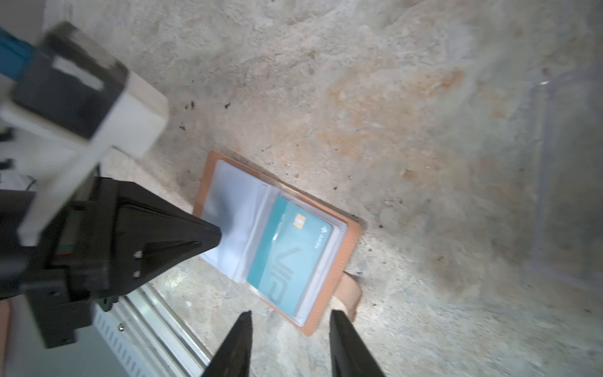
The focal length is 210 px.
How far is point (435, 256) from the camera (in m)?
0.15
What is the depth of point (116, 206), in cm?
14.4
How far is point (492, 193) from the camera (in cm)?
13.8
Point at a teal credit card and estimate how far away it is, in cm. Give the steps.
Location: (296, 234)
Edge pixels: (267, 298), (306, 211)
Size in pixels = √((306 − 267)² + (298 − 211)²) = 95 px
True size ≈ 8.5 cm
Distance = focal length × true size ÷ size in pixels = 210 × 8.5 ÷ 95 = 18.8 cm
